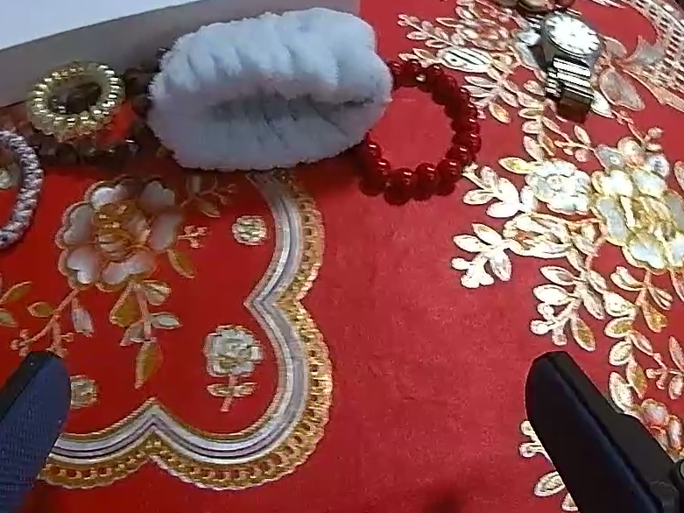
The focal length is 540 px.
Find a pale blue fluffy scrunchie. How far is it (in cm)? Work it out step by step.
Pixel: (292, 88)
Edges: (151, 105), (389, 76)
Apparent span = sqrt((389 - 151)^2 + (105 - 76)^2) = 240 px
Physical span ≈ 7.9 cm
Distance from the camera = focal length * physical span / apparent span = 540 * 7.9 / 240 = 17.8 cm
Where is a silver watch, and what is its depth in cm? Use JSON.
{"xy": [570, 45], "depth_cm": 23.4}
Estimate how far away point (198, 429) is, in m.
0.138
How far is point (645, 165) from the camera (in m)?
0.200
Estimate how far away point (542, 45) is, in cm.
25.3
